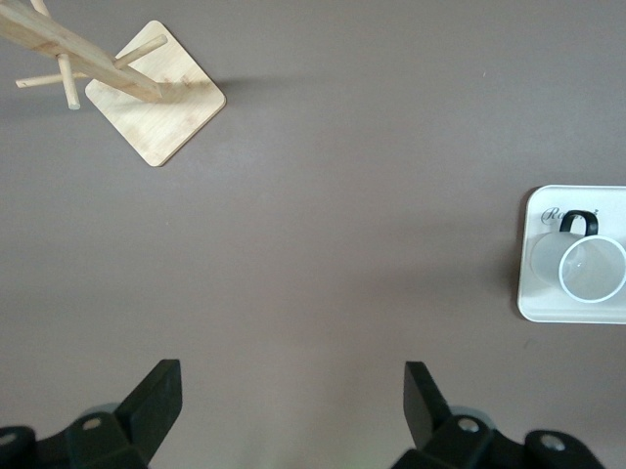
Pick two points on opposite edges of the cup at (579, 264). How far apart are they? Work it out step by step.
Real size: about 9.2 cm
Endpoints: (557, 286), (607, 237)
Size in pixels = sqrt((607 - 557)^2 + (286 - 237)^2) = 70 px
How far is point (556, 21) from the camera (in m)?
0.553
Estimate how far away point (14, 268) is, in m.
0.631
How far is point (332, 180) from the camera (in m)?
0.596
